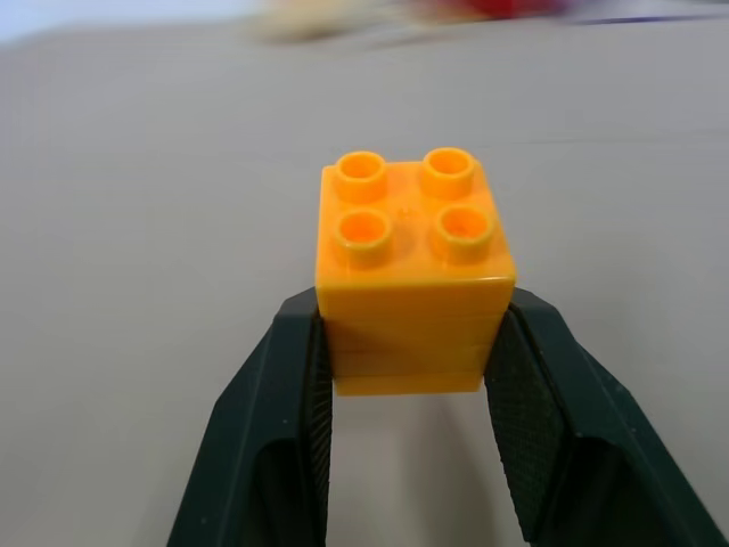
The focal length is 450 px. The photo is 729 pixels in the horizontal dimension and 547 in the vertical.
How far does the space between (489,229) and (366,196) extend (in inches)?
0.90

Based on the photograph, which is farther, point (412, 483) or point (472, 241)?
point (412, 483)

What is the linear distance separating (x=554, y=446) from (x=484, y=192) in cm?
4.4

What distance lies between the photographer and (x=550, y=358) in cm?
6.6

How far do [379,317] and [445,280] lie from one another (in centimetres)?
1.3

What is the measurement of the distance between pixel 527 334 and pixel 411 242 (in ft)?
0.079

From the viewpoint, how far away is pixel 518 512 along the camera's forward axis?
7.2cm

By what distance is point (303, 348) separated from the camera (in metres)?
0.069

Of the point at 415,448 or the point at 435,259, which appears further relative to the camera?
the point at 415,448

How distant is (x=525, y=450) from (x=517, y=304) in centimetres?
2.3

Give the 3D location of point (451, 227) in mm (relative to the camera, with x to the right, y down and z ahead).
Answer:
(14, -7, 76)

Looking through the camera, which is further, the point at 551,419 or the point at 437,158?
the point at 437,158

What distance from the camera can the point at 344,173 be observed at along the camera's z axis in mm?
85

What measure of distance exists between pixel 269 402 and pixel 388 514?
0.176ft

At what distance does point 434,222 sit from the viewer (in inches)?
2.91

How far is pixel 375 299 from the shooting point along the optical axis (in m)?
0.075

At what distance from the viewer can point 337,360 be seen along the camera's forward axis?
0.284 ft

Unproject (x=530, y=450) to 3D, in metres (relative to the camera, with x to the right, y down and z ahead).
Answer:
(0.025, 0.027, 0.067)

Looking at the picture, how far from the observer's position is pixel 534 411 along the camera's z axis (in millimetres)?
65

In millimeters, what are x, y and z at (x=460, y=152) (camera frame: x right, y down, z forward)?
(18, -22, 84)

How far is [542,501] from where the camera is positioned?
0.209ft
